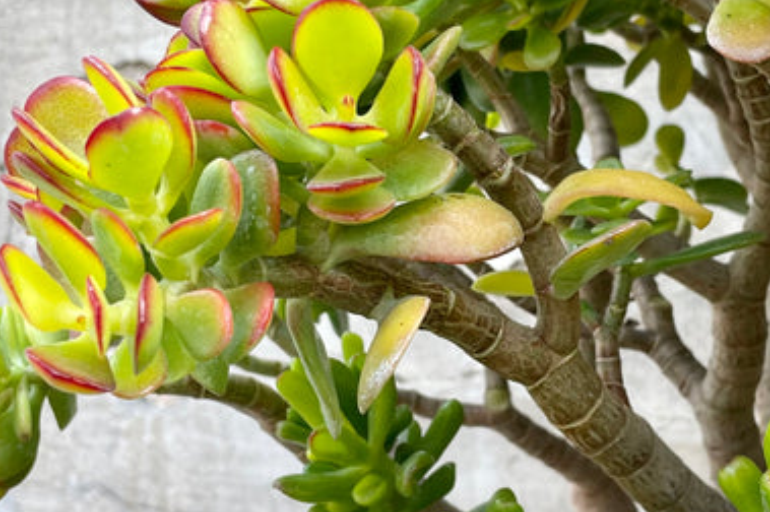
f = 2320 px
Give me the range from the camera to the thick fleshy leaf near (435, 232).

53.6 centimetres

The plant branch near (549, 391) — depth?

62.5 centimetres

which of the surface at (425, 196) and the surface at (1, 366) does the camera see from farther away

the surface at (1, 366)

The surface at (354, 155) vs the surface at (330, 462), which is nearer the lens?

the surface at (354, 155)

